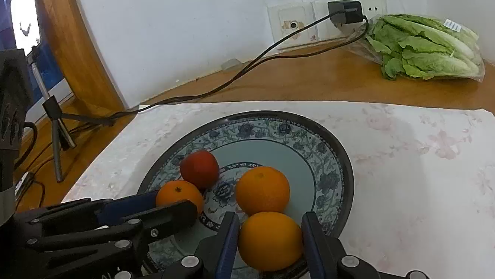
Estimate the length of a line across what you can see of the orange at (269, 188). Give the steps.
Actual size ≈ 3.5 cm
Edge pixels: (235, 192), (290, 187)
Size in pixels = √((290 − 235)² + (192 − 187)²) = 55 px
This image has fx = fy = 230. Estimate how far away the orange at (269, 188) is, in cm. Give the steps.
Depth = focal length × actual size / size in pixels = 230 × 3.5 / 55 = 14.6 cm
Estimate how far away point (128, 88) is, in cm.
38.2
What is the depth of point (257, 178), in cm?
14.0
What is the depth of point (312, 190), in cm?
16.1
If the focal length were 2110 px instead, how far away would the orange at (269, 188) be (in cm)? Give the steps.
Depth = focal length × actual size / size in pixels = 2110 × 3.5 / 55 = 134.3 cm
